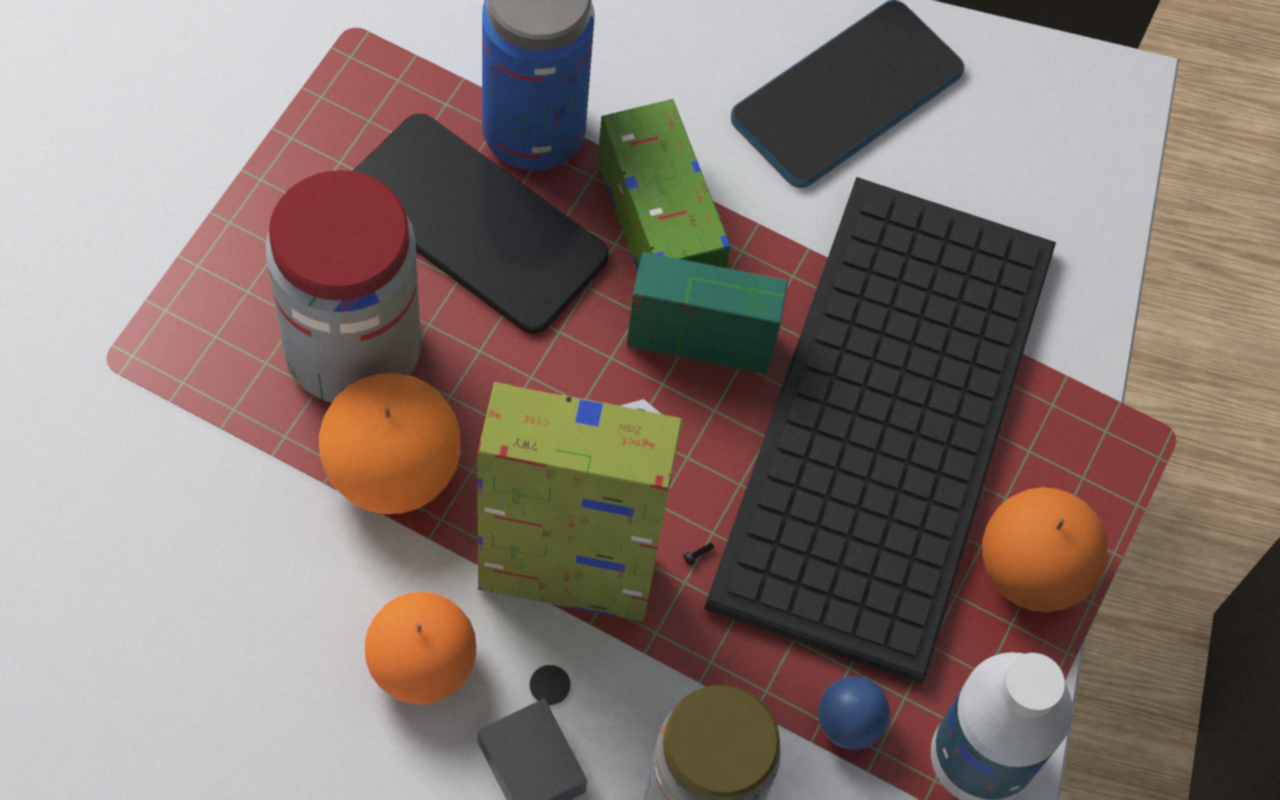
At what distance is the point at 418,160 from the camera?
1370 millimetres

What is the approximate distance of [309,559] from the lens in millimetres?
1262

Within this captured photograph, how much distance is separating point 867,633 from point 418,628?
0.834 ft

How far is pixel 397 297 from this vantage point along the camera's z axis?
1209 millimetres

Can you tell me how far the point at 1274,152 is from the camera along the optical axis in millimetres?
2480

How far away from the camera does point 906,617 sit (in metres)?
1.25

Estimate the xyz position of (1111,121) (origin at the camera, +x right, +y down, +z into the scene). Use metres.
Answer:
(0.304, -0.179, 1.427)

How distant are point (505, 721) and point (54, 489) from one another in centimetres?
29.8

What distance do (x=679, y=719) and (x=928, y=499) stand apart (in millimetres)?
260

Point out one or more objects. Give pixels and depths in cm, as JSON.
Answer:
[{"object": "phone", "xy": [485, 224], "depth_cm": 135.3}, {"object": "block", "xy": [532, 756], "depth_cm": 119.5}]

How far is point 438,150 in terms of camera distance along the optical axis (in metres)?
1.37

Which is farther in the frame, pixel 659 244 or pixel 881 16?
pixel 881 16

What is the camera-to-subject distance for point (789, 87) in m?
1.41

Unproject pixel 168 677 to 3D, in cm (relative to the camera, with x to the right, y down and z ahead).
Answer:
(-26.1, 15.4, 122.7)

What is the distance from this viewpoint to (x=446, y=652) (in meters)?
1.19

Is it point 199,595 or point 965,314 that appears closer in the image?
point 199,595

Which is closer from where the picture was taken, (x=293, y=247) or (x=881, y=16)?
(x=293, y=247)
